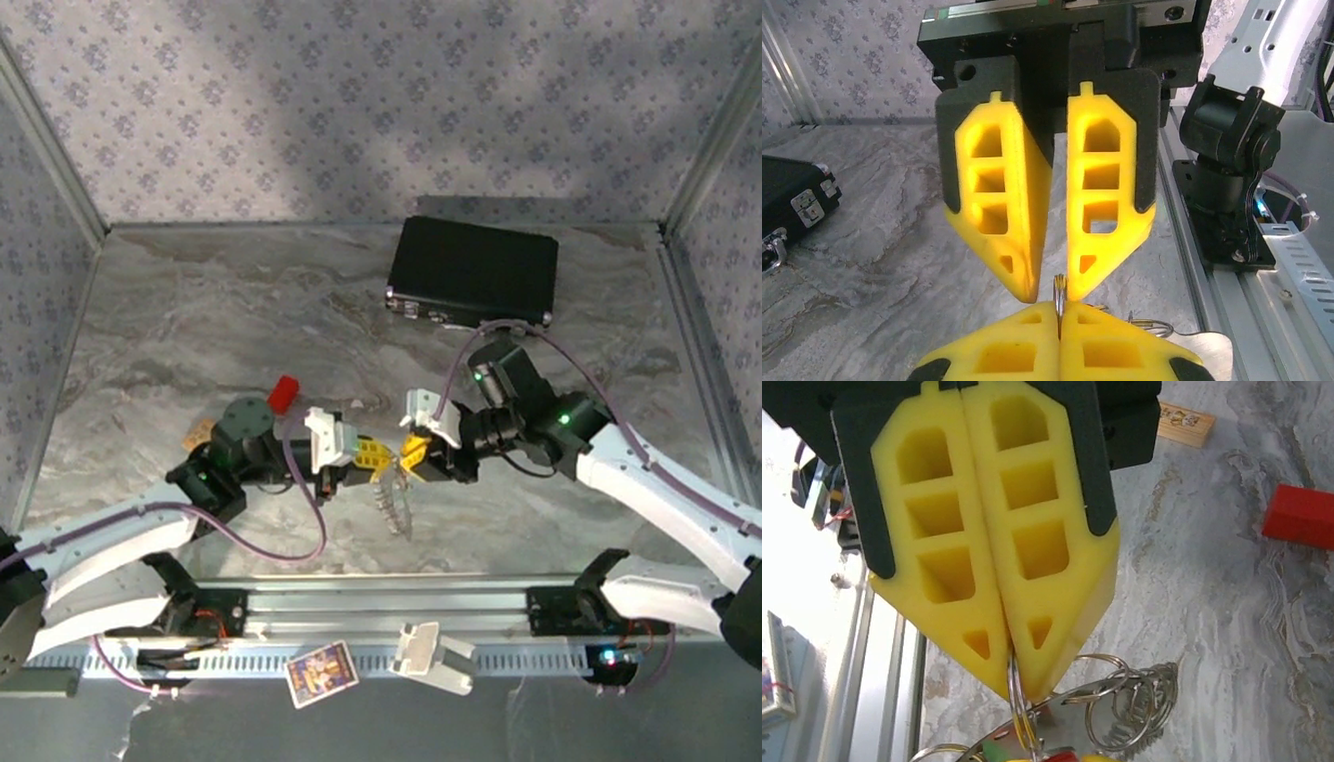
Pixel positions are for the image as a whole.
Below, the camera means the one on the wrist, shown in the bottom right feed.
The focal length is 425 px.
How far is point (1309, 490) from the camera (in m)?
0.32
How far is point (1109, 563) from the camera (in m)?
0.08
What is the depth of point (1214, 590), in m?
0.32
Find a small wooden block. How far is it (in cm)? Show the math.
Pixel: (1183, 423)
Edge pixels: (1180, 442), (1188, 409)
Size in the image = √((1188 − 1180)² + (442 − 409)²) = 34 px
True size ≈ 3.3 cm
Distance = focal length × true size / size in the image = 425 × 3.3 / 34 = 41.2 cm
